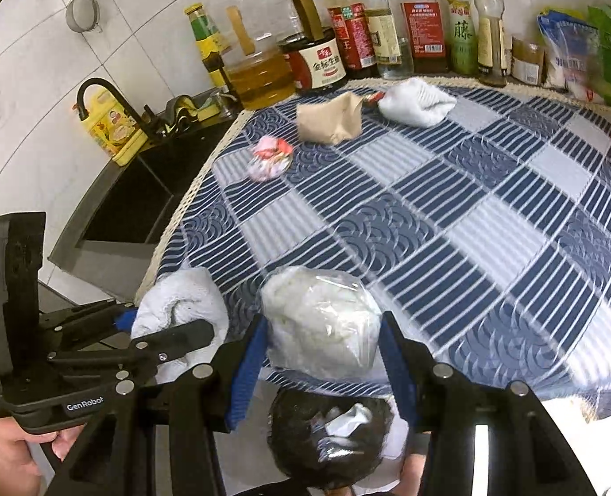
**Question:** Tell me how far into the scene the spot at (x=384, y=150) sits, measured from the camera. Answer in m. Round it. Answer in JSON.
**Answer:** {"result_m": 0.29}

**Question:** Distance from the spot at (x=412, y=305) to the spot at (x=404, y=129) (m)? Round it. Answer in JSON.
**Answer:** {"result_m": 0.23}

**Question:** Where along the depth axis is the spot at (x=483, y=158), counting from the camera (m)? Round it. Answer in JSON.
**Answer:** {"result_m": 0.24}

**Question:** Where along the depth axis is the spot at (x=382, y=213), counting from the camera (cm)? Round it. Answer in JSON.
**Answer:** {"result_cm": 24}

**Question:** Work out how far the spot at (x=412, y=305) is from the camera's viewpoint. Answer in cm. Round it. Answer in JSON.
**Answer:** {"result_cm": 19}

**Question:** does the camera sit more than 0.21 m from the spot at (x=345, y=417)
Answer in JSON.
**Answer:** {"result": true}

